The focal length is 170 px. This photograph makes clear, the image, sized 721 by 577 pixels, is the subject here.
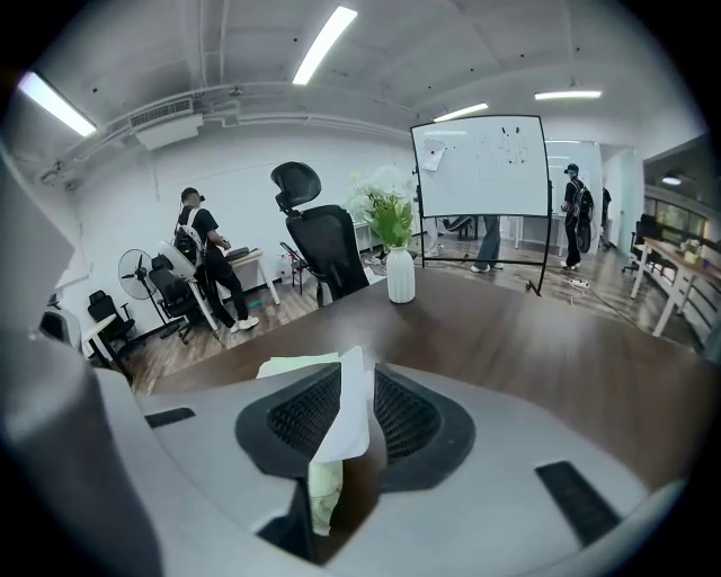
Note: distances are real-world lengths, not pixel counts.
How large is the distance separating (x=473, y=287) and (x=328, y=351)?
36.6 cm

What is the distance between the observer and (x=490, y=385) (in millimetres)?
160

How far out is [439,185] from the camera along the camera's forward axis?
4.440 feet

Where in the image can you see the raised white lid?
[353, 406]

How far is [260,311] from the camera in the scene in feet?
6.966

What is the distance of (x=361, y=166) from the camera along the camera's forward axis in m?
3.393

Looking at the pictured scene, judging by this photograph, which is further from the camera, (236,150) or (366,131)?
(366,131)

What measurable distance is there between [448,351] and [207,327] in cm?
283.9

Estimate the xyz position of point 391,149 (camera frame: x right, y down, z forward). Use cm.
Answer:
(88.2, -351.9, 371.2)

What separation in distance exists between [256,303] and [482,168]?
320.2 cm

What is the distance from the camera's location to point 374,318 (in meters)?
0.344

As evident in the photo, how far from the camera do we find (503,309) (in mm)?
276

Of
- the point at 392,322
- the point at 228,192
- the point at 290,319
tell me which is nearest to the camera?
the point at 392,322

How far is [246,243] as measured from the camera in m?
2.540

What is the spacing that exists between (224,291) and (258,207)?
1555 millimetres

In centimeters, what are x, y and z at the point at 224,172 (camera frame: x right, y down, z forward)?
(-217.3, -180.8, 204.2)

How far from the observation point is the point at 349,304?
0.415 m

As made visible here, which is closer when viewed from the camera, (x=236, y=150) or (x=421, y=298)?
(x=421, y=298)
